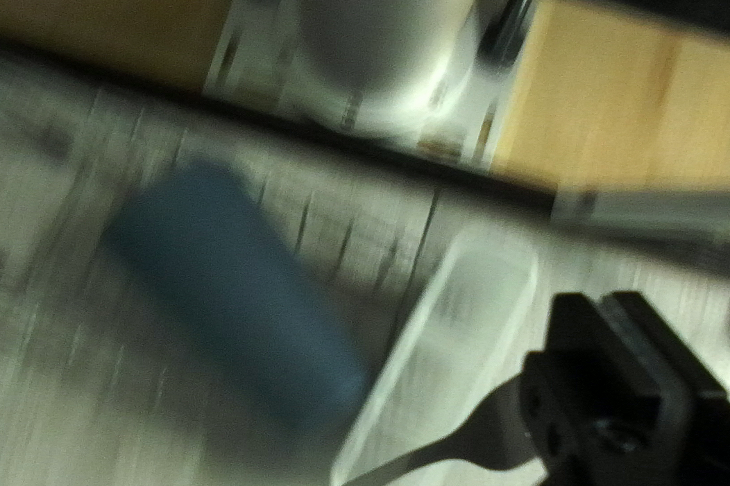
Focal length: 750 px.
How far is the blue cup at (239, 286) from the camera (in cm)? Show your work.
Physical size ≈ 14.9 cm
Endpoints: (150, 184), (354, 417)
Size in pixels = √((354 - 150)² + (417 - 184)²) = 310 px
Depth = focal length · physical size / size in pixels = 750 · 14.9 / 310 = 36.0 cm
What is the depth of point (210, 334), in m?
0.354
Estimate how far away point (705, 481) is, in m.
0.120
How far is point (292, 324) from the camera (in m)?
0.357
